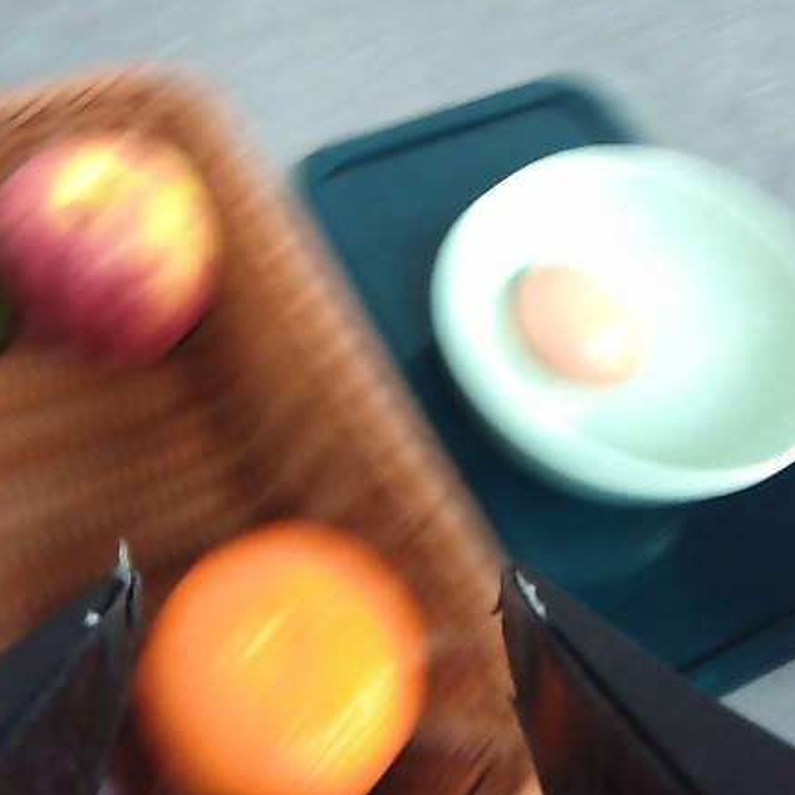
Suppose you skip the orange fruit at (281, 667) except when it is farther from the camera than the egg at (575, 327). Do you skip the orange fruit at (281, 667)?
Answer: Yes.
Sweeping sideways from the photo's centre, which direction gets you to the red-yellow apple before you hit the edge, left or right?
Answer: Left.
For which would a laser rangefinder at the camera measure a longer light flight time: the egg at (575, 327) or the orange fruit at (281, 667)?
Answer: The egg.
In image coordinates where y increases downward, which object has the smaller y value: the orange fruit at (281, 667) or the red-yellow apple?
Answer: The red-yellow apple.
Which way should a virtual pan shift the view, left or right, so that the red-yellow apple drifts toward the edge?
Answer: Right.
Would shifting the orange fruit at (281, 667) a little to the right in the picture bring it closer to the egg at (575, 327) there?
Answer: Yes.
